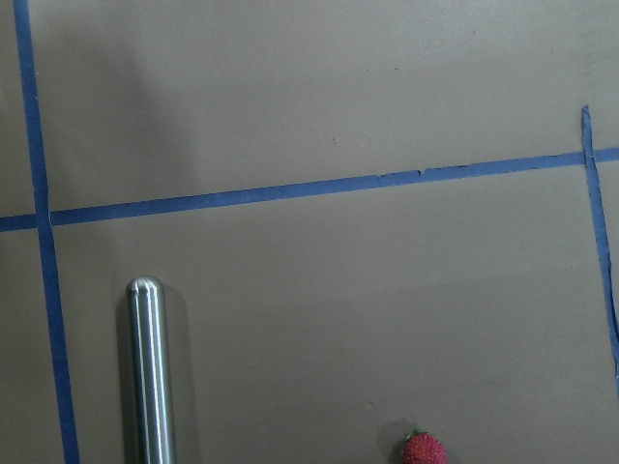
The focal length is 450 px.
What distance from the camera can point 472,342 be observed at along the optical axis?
32.8 centimetres

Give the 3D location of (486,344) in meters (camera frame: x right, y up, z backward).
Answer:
(0.129, -0.080, -0.329)

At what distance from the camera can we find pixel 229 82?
31.8 cm

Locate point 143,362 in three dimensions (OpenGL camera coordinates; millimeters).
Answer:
(-107, -82, -288)

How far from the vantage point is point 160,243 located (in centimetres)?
30.9

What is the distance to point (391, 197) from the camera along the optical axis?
1.071 ft

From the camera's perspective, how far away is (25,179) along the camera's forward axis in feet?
0.992

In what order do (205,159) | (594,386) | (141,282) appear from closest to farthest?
(141,282), (205,159), (594,386)

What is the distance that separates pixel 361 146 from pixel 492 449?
0.789 feet

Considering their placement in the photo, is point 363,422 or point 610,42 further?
point 610,42

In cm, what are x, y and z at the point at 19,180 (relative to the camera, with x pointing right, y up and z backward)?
(-19.6, 3.7, -30.2)

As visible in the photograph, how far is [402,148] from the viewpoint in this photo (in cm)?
32.9

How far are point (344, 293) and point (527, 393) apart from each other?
155 mm

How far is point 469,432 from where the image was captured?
0.325 m

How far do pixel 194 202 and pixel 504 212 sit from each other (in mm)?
226

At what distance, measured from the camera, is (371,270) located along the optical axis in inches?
12.71

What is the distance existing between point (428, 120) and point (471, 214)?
76mm

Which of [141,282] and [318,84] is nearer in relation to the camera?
[141,282]

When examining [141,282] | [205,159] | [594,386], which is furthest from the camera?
[594,386]

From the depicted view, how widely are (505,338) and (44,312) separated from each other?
32.4 centimetres

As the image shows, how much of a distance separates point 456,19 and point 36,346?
1.239 feet

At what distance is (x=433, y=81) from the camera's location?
0.333 m

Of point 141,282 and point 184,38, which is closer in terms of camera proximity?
point 141,282
